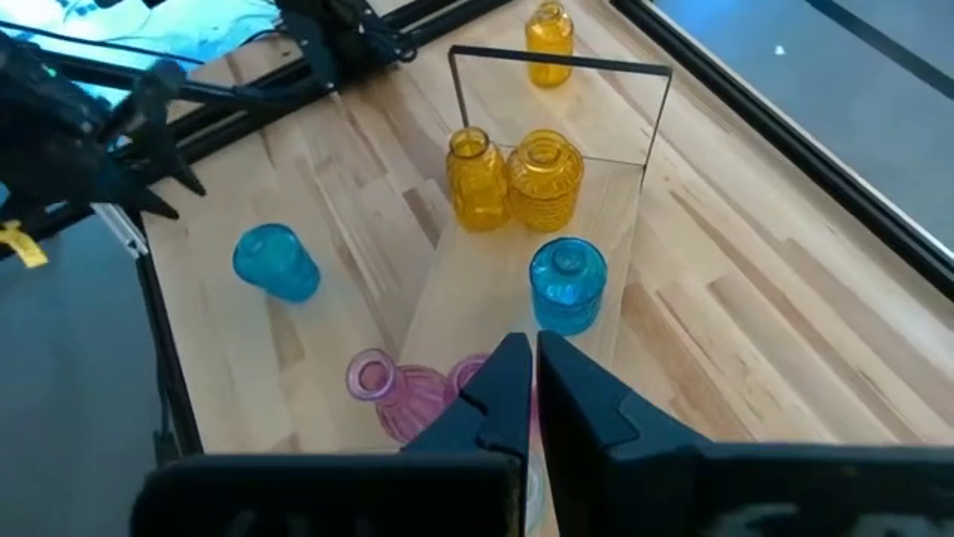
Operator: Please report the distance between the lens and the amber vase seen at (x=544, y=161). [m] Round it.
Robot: Estimated at 0.43 m.
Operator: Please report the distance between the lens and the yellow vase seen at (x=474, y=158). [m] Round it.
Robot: Estimated at 0.44 m.
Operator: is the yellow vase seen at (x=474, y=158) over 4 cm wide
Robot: yes
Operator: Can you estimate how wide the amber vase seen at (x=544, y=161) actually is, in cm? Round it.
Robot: 6 cm, roughly.
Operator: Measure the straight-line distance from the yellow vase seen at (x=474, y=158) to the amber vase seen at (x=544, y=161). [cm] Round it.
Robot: approx 6 cm
